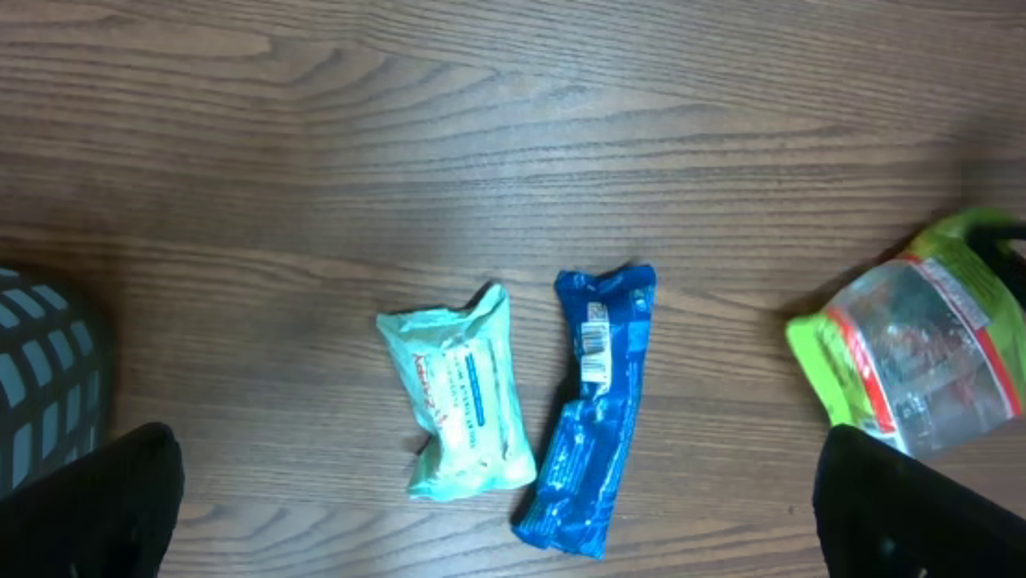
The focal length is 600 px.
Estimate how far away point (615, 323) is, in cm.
35.5
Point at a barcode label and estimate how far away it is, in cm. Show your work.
Pixel: (595, 328)
Endpoints: (596, 302), (596, 382)
Size in pixels = 382 - 302 = 80 px
Physical size ≈ 4.7 cm
Distance from the camera = focal length × physical size / size in pixels = 600 × 4.7 / 80 = 35.2 cm
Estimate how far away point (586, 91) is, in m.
0.368
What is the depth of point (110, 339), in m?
0.332
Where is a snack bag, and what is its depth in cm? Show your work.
Pixel: (913, 347)
Endpoints: (887, 263), (980, 434)
Size in pixels = √((980 - 887)² + (434 - 263)²) = 195 px
Physical size ≈ 11.5 cm
Distance from the camera = focal length × physical size / size in pixels = 600 × 11.5 / 195 = 35.4 cm
